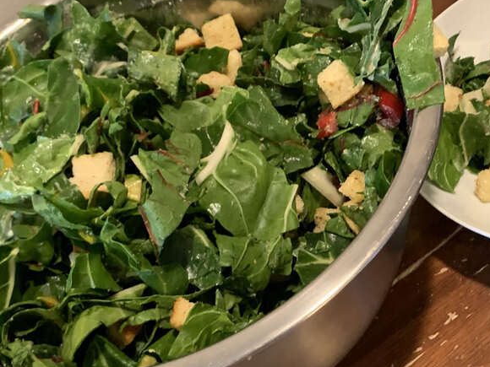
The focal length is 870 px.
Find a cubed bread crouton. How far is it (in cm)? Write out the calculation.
Location: (338, 83)
Edge pixels: (328, 65), (346, 100)
Span in pixels = sqrt((346 - 328)^2 + (100 - 65)^2) = 39 px
Actual span ≈ 2.0 cm
Depth = focal length * actual span / span in pixels = 870 * 2.0 / 39 = 44.6 cm
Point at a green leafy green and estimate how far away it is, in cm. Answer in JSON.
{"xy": [418, 55], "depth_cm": 42.8}
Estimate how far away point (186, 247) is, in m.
0.433
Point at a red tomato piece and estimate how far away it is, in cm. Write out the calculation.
Location: (389, 109)
Edge pixels: (385, 89), (393, 127)
Span in pixels = sqrt((393 - 385)^2 + (127 - 89)^2) = 39 px
Actual span ≈ 2.0 cm
Depth = focal length * actual span / span in pixels = 870 * 2.0 / 39 = 44.6 cm
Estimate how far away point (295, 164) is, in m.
0.456
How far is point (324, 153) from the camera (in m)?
0.465
